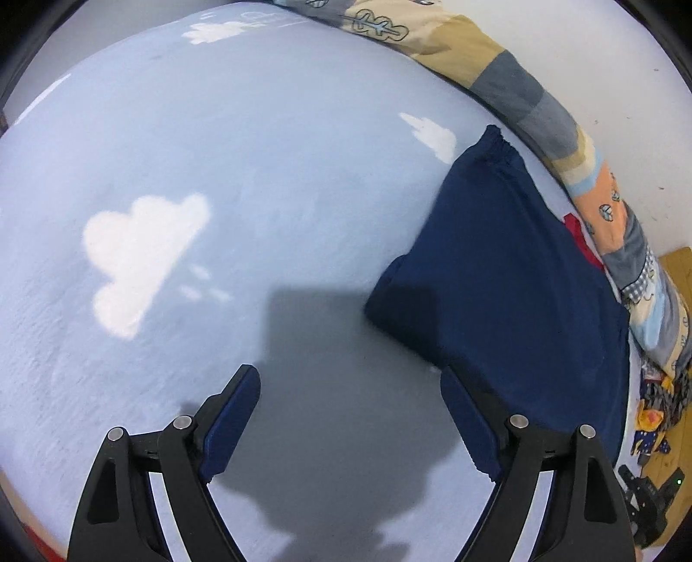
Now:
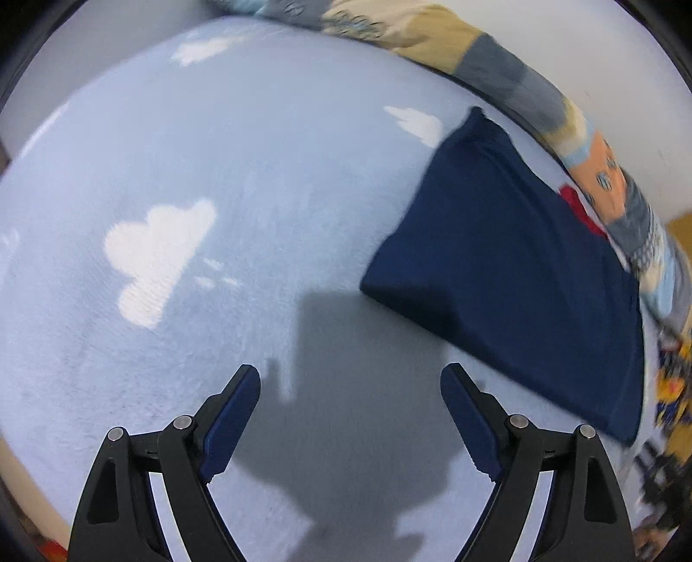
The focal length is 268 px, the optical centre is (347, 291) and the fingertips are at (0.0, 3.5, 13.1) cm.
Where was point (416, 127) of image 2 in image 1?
[430, 139]
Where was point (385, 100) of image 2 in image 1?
[399, 107]
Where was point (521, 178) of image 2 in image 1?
[532, 205]
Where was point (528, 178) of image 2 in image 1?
[538, 205]
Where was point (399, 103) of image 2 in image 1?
[415, 112]
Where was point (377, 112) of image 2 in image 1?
[389, 120]
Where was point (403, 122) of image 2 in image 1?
[418, 132]
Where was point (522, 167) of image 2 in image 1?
[534, 193]
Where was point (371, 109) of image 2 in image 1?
[383, 116]
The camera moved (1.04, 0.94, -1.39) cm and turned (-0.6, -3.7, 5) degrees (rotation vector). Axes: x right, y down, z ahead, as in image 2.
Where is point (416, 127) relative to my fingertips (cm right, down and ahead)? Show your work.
Match in image 1: (430, 139)
Lens distortion: significant, but it mostly cancels in the depth
With the camera's turn undone = (430, 139) rotated by (0.6, 3.7, -5) degrees = (436, 124)
Shift in x = 436 - 416 = 20 px
Pixels from centre = 436 - 347 = 89 px
Depth = (focal length × move right - pixels from centre × move ahead) / shift = (268 × 1.04 - 89 × (-1.39)) / 20 = (278.72 - (-123.71)) / 20 = 402.43 / 20 = 20.1 cm
Right of the camera ≈ 6.2 cm
Down from the camera ≈ -14.6 cm
From the fingertips = (right, down, depth) - fingertips = (6.2, -14.6, 20.1) - (0.0, 3.5, 13.1) = (6.2, -18.1, 7.0) cm
Would closing now pinch that exact spot? no
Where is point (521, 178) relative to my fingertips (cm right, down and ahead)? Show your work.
Match in image 1: (532, 205)
Lens distortion: significant, but it mostly cancels in the depth
With the camera's turn undone = (532, 205) rotated by (0.6, 3.7, -5) degrees = (551, 180)
Shift in x = 551 - 521 = 30 px
Pixels from centre = 551 - 347 = 204 px
Depth = (focal length × move right - pixels from centre × move ahead) / shift = (268 × 1.04 - 204 × (-1.39)) / 30 = (278.72 - (-283.56)) / 30 = 562.28 / 30 = 18.7 cm
Right of the camera ≈ 15.6 cm
Down from the camera ≈ -10.0 cm
From the fingertips = (right, down, depth) - fingertips = (15.6, -10.0, 18.7) - (0.0, 3.5, 13.1) = (15.6, -13.5, 5.6) cm
Would closing now pinch that exact spot? no
